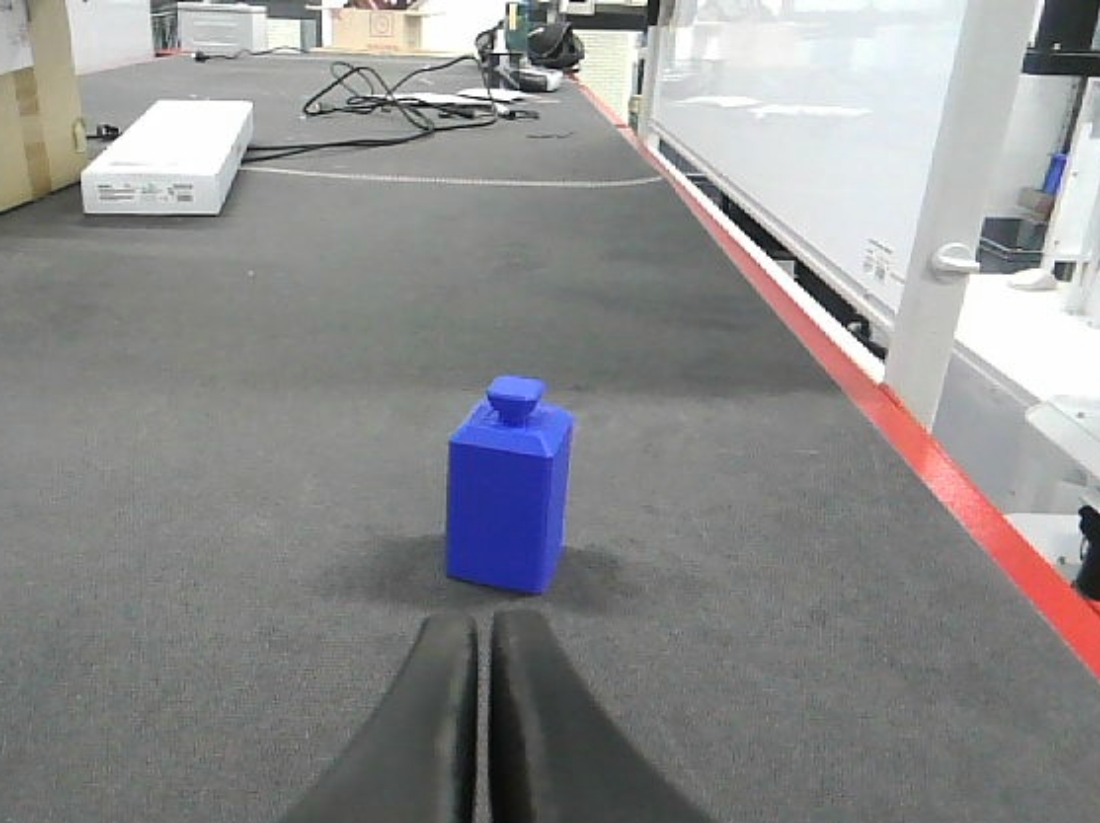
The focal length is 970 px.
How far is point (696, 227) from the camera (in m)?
1.089
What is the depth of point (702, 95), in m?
1.362
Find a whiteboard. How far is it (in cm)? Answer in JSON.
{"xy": [804, 103], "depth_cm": 94.0}
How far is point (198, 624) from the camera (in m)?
0.406
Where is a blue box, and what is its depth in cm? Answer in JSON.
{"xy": [510, 448], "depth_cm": 40.3}
